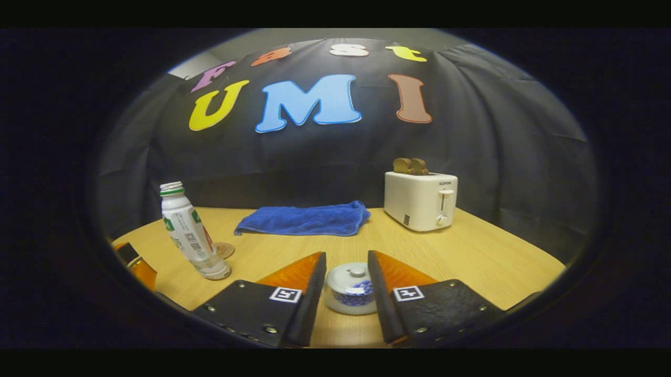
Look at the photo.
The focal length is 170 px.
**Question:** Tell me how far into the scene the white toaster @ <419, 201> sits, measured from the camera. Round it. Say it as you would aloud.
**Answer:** thirteen inches

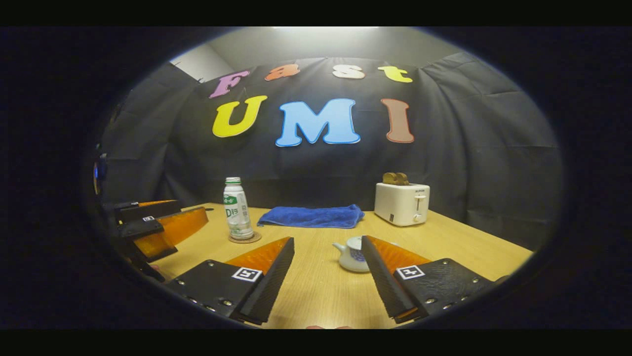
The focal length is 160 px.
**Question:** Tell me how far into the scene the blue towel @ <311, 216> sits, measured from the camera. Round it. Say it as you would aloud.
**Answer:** twenty-one inches

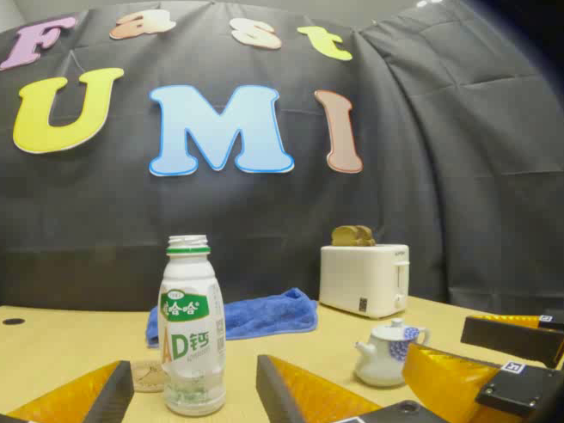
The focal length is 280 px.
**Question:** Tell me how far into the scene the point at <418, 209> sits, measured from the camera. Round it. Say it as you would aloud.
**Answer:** thirty-seven inches

